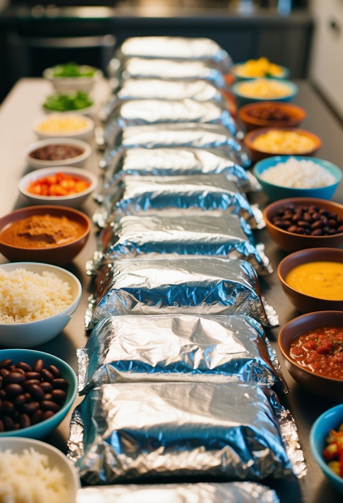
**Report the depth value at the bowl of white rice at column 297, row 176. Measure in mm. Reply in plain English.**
Roughly 1249 millimeters.

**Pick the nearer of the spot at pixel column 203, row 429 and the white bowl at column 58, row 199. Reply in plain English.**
the spot at pixel column 203, row 429

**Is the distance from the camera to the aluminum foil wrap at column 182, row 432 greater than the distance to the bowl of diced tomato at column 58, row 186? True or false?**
False.

